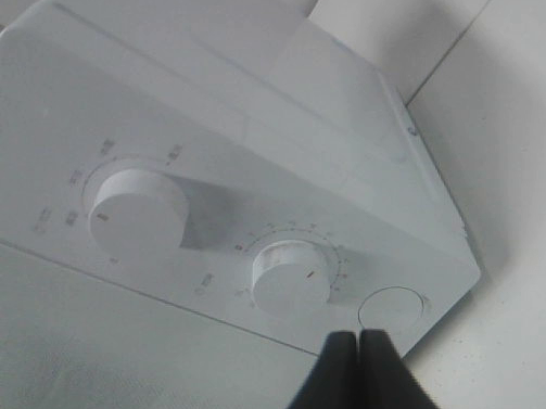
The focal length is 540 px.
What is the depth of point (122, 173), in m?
0.215
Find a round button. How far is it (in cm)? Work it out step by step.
Position in the image: (290, 269)
Edges: (253, 279), (329, 279)
Size in pixels = 329 − 253 = 76 px
Real size ≈ 3.4 cm
Depth = focal length × real size / size in pixels = 540 × 3.4 / 76 = 24.2 cm
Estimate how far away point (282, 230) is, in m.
0.249
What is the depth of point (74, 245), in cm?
23.0
